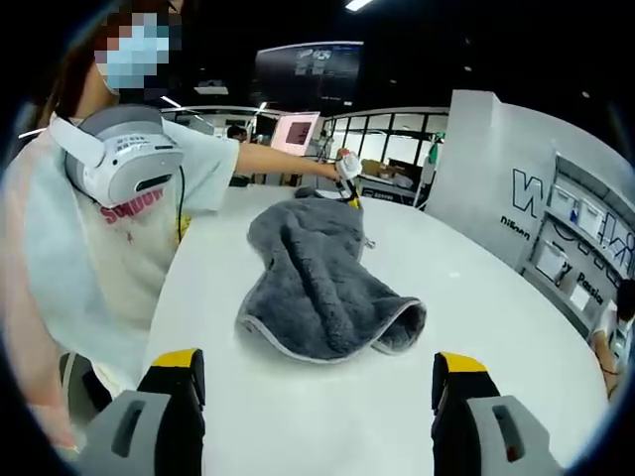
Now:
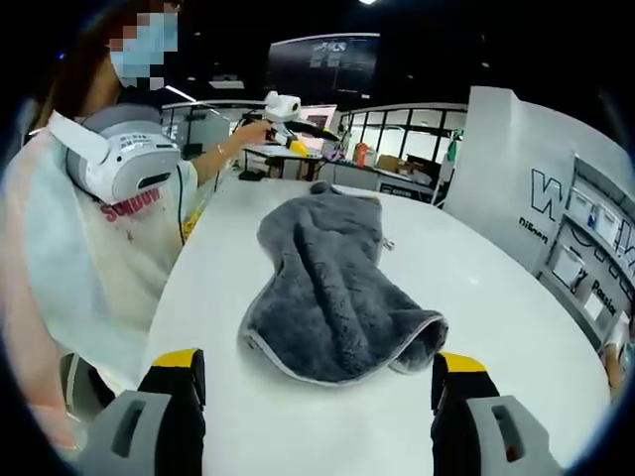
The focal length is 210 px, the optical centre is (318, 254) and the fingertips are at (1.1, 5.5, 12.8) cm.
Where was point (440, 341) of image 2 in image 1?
[420, 324]
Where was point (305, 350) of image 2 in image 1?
[297, 334]
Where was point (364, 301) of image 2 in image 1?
[348, 291]
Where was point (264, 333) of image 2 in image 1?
[261, 319]
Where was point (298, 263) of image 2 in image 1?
[286, 259]
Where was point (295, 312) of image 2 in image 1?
[286, 301]
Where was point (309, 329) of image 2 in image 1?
[300, 316]
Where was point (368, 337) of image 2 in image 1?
[353, 321]
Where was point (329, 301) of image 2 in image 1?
[317, 291]
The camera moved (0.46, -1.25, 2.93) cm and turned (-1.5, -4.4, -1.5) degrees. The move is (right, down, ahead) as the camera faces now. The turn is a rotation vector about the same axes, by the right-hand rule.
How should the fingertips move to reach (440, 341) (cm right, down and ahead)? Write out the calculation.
In image 1: (420, 324)
Lens distortion: too large to triangulate
Estimated depth ≈ 19.3 cm
Right of the camera ≈ 13.8 cm
Down from the camera ≈ 9.8 cm
From the fingertips = (right, down, depth) − fingertips = (13.8, 9.8, 19.3) − (1.1, 5.5, 12.8) = (12.7, 4.3, 6.5) cm
Between the fingers? no
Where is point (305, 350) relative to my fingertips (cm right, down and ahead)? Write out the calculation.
In image 1: (297, 334)
Lens distortion: too large to triangulate
Estimated depth ≈ 17.3 cm
Right of the camera ≈ -1.2 cm
Down from the camera ≈ 8.6 cm
From the fingertips = (right, down, depth) − fingertips = (-1.2, 8.6, 17.3) − (1.1, 5.5, 12.8) = (-2.3, 3.1, 4.5) cm
Between the fingers? no
